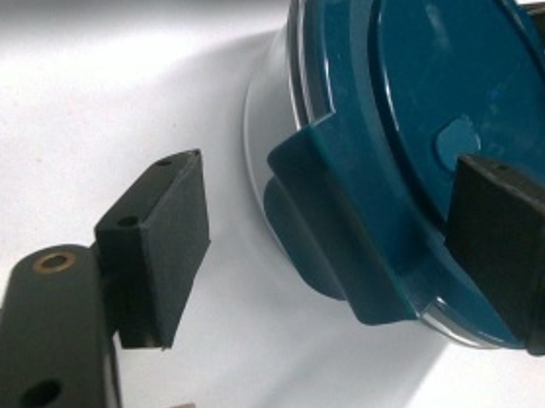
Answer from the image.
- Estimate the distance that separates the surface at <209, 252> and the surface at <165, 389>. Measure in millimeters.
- Approximately 43 mm
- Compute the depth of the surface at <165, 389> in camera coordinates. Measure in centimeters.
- Approximately 12.5 cm
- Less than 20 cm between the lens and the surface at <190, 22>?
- Yep
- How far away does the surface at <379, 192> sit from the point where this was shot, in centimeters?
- Approximately 9.4 cm
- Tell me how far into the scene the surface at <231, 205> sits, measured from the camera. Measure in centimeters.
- Approximately 15.2 cm
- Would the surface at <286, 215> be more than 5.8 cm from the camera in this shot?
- Yep
